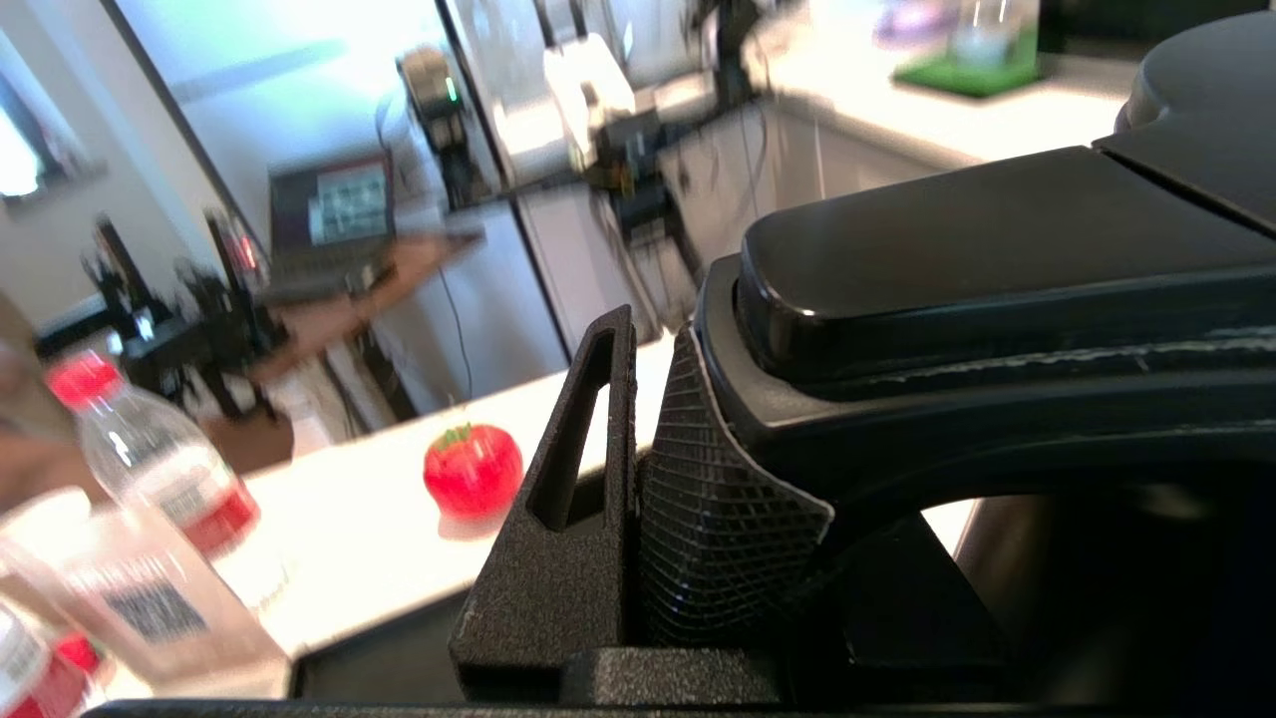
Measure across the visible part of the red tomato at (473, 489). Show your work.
Physical size: about 7.8 cm
Endpoints: (473, 424), (473, 525)
Apparent size = 525 - 424 = 101 px
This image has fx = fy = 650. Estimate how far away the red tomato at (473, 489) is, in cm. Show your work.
Distance from the camera = focal length * physical size / apparent size = 650 * 7.8 / 101 = 50.2 cm
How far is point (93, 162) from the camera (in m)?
3.37
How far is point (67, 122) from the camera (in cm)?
331.9
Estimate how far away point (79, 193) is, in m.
3.20
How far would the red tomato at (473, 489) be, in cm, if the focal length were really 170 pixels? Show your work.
Distance from the camera = focal length * physical size / apparent size = 170 * 7.8 / 101 = 13.1 cm
